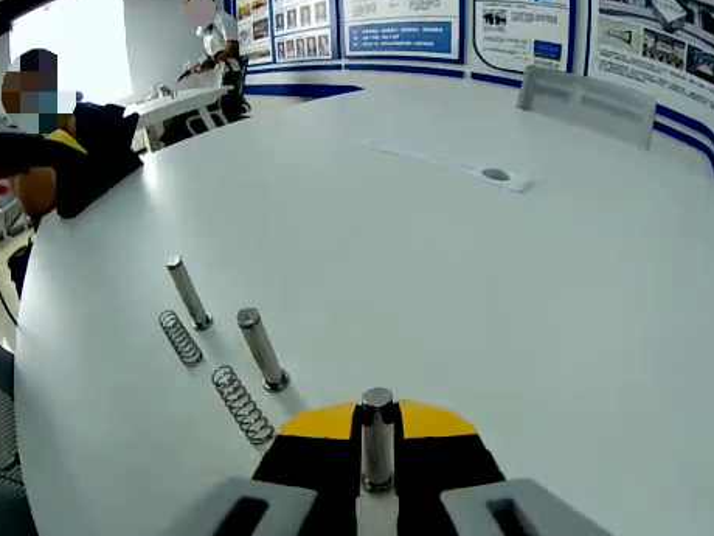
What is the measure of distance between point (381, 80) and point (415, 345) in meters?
2.692

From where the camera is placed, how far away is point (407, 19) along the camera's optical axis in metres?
1.888

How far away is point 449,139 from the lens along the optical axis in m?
0.533

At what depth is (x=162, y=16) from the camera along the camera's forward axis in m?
2.718

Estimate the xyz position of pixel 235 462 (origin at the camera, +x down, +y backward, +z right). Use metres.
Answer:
(0.103, -0.143, -0.066)

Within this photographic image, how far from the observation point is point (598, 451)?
0.402 feet

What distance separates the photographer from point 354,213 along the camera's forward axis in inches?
13.23

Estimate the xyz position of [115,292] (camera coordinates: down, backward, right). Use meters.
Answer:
(0.027, -0.254, -0.234)

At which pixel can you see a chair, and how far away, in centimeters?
(584, 100), 65.9 centimeters

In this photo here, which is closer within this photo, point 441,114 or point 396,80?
point 441,114

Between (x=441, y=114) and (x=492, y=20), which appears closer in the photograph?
(x=441, y=114)

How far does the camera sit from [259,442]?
0.153 m

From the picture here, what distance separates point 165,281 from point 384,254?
0.658ft

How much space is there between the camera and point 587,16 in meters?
1.064

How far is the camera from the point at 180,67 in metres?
3.276

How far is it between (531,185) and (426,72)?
2162mm

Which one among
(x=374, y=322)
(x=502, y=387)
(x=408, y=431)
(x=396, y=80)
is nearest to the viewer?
(x=408, y=431)

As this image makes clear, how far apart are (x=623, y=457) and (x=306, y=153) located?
0.537 meters
